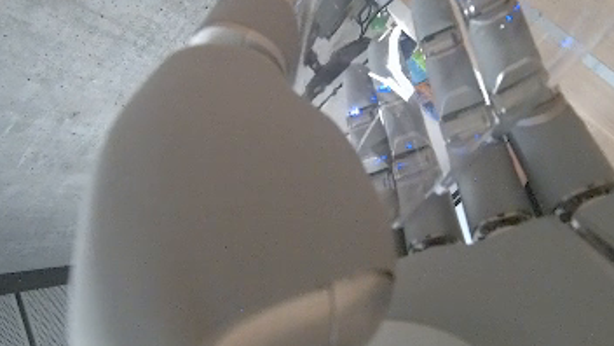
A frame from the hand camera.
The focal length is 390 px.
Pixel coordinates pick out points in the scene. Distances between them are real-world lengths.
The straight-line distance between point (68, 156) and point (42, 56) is 0.4 meters.
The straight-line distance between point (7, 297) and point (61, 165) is 0.5 meters.
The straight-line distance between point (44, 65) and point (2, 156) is 0.3 meters.
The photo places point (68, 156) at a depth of 1.3 meters.
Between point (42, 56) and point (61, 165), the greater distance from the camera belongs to point (61, 165).
